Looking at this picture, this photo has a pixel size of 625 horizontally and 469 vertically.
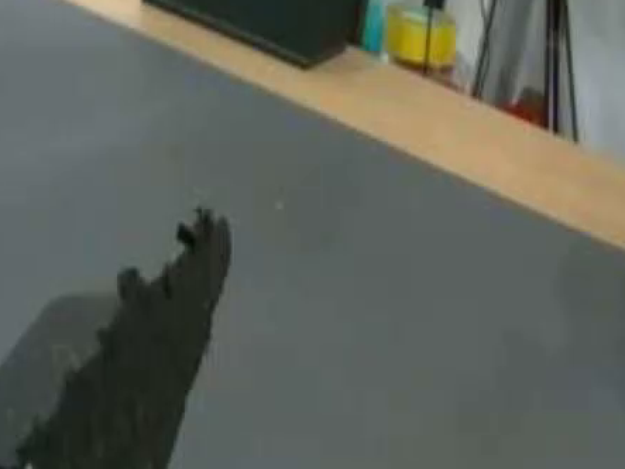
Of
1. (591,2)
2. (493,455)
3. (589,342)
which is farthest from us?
(591,2)

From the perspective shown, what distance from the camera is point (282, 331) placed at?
40.4cm

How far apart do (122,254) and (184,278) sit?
31.6 cm

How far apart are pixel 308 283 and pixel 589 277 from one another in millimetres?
237

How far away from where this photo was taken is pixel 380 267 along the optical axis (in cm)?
47.2

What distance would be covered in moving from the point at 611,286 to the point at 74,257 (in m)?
0.383

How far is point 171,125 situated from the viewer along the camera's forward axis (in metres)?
0.566

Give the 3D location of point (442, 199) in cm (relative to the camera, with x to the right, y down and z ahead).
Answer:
(11.0, -2.2, 57.1)

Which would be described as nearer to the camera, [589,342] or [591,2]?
[589,342]

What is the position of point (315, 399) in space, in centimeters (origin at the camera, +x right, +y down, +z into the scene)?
(0.3, 6.5, 36.7)

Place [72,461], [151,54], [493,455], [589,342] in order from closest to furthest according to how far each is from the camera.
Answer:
[72,461]
[493,455]
[589,342]
[151,54]

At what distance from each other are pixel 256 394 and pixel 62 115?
0.867 feet

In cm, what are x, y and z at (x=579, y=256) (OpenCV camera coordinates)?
(22.2, 1.4, 54.5)

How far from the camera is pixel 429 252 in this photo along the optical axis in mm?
503

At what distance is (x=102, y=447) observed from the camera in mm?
98

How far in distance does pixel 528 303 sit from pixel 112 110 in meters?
0.331

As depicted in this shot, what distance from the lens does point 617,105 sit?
2833 mm

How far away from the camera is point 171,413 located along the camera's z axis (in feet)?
0.381

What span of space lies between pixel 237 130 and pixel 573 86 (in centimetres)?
267.6

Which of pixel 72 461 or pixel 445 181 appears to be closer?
pixel 72 461

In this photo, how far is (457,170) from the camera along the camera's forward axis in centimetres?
62.5

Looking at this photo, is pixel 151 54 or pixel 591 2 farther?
pixel 591 2

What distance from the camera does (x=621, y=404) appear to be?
0.407 meters
